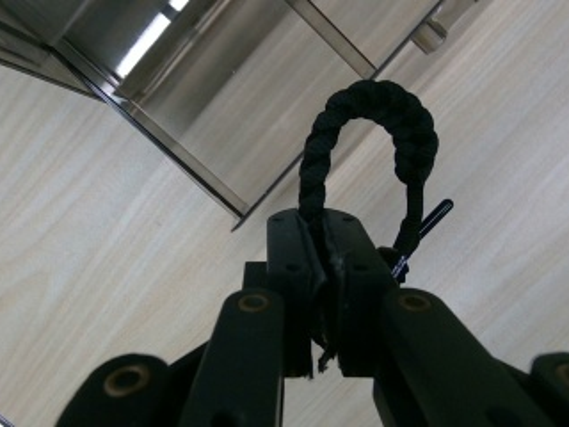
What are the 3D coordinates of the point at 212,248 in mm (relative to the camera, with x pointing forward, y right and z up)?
(199, -37, -18)

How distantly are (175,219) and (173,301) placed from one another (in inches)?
1.72

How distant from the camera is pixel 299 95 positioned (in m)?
0.189

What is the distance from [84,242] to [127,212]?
0.028 m

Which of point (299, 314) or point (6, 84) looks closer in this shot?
point (299, 314)

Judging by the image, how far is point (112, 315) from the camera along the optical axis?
8.05 inches

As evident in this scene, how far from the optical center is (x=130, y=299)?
0.667 ft

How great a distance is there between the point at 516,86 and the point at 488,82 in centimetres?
1.4

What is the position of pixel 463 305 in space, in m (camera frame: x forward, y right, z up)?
(0.201, 0.093, -0.048)

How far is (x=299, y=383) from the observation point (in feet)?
0.684

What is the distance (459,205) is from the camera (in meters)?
0.195

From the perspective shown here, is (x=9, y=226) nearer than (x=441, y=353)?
No

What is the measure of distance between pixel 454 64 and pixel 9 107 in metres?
0.222

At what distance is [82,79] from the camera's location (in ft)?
0.417

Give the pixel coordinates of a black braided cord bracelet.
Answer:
[368,148]

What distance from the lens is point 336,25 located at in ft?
0.607

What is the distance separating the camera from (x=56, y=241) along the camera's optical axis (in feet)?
0.654
